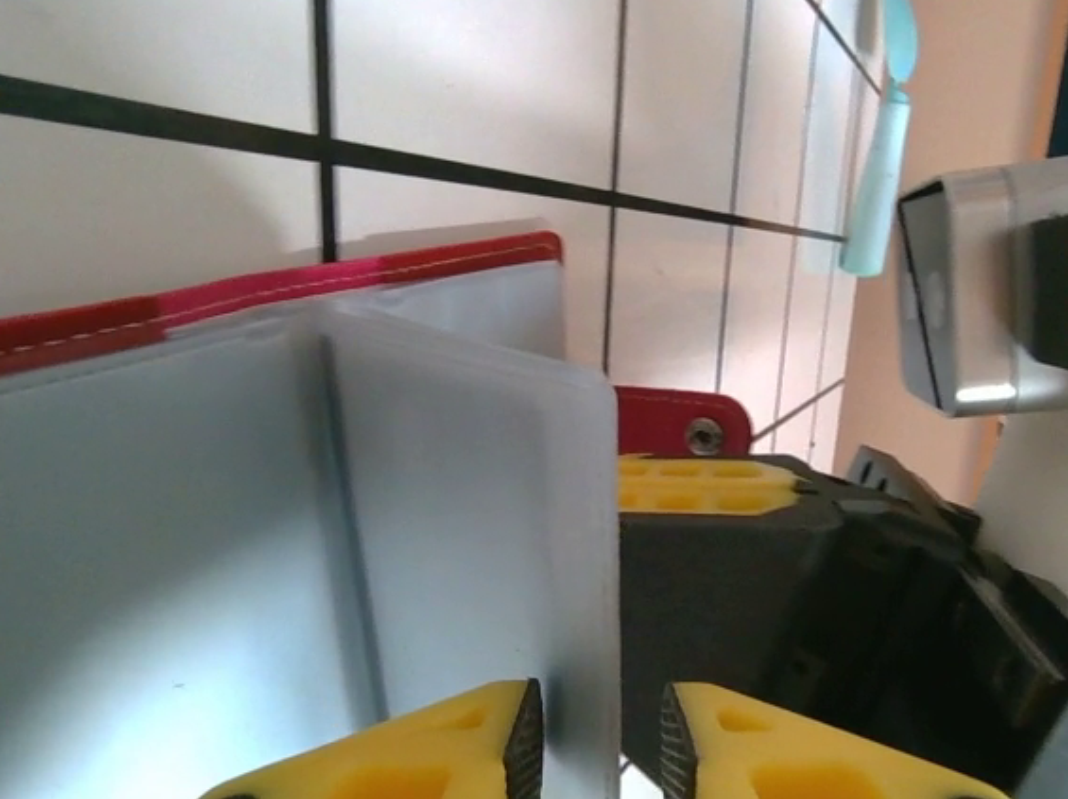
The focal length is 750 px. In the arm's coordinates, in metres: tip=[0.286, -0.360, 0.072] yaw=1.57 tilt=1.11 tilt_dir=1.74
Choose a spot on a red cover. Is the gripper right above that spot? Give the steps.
Red cover: pixel (34, 340)
Where the gripper would land: (591, 712)
Offset right in the image ≈ -0.025 m
Offset up in the image ≈ 0.047 m
Image right, in the arm's axes = (cos(yaw), sin(yaw)) = (cos(1.57), sin(1.57)) = (0.001, 1.000)
Image up, in the arm's axes = (-sin(yaw), cos(yaw)) = (-1.000, 0.001)
Move = offset right · image right + offset up · image up = -0.025 · (0.001, 1.000) + 0.047 · (-1.000, 0.001) = (-0.047, -0.025) m
Target = tip + move = (0.286, -0.360) + (-0.047, -0.025) = (0.239, -0.385) m
Length of the move = √((-0.047)² + (-0.025)²) = 0.053 m
Lined up (within 0.02 m)? 0.053 ≥ 0.02, so no
